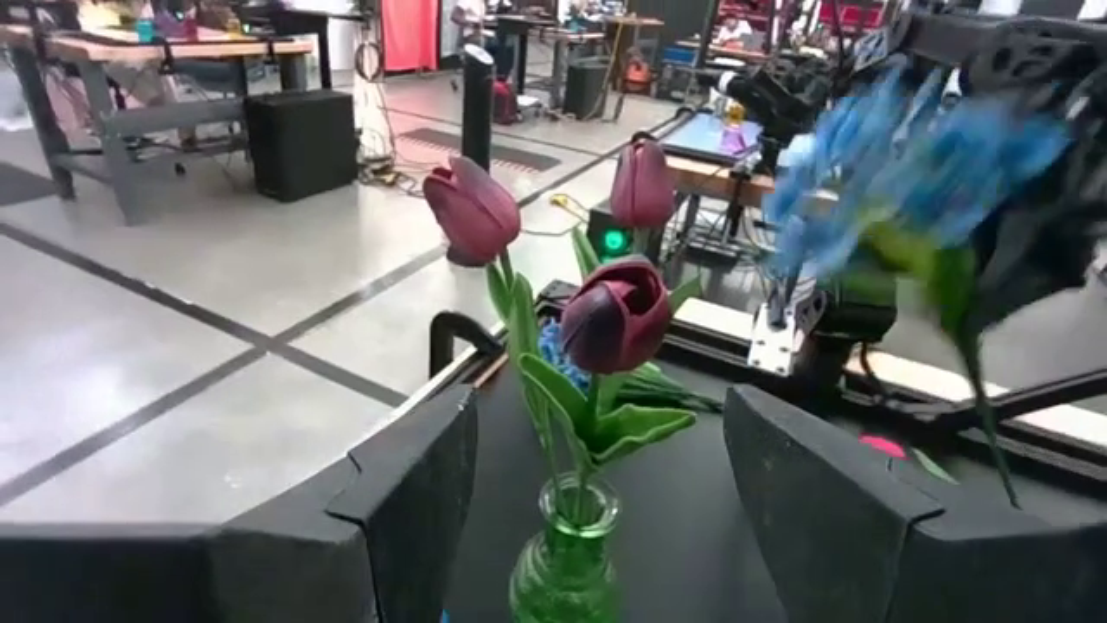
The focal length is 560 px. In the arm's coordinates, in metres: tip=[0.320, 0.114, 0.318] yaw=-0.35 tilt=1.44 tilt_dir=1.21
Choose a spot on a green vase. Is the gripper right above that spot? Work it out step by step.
Green vase: pixel (563, 577)
Going straight down, the gripper lands: below the picture
Gap right in the picture ≈ 0.012 m
Gap up in the picture ≈ 0.147 m
Picture right, in the arm's axes = (cos(yaw), sin(yaw)) = (cos(-0.35), sin(-0.35)) = (0.939, -0.343)
Picture up, in the arm's axes = (-sin(yaw), cos(yaw)) = (0.343, 0.939)
Move = gap right × picture right + gap up × picture up = 0.012 × (0.939, -0.343) + 0.147 × (0.343, 0.939) = (0.062, 0.134) m
Goal = tip + move = (0.320, 0.114) + (0.062, 0.134) = (0.382, 0.248) m
Length of the move = √(0.062² + 0.134²) = 0.148 m
Lined up (within 0.02 m)? 0.148 ≥ 0.02, so no
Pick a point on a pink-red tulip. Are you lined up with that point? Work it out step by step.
Pink-red tulip: pixel (474, 208)
Going straight down, the gripper lands: below the picture
Gap right in the picture ≈ -0.046 m
Gap up in the picture ≈ 0.146 m
Picture right, in the arm's axes = (cos(yaw), sin(yaw)) = (cos(-0.35), sin(-0.35)) = (0.939, -0.343)
Picture up, in the arm's axes = (-sin(yaw), cos(yaw)) = (0.343, 0.939)
Move = gap right × picture right + gap up × picture up = -0.046 × (0.939, -0.343) + 0.146 × (0.343, 0.939) = (0.007, 0.153) m
Goal = tip + move = (0.320, 0.114) + (0.007, 0.153) = (0.327, 0.267) m
Length of the move = √(0.007² + 0.153²) = 0.153 m
Lined up (within 0.02 m)? 0.153 ≥ 0.02, so no
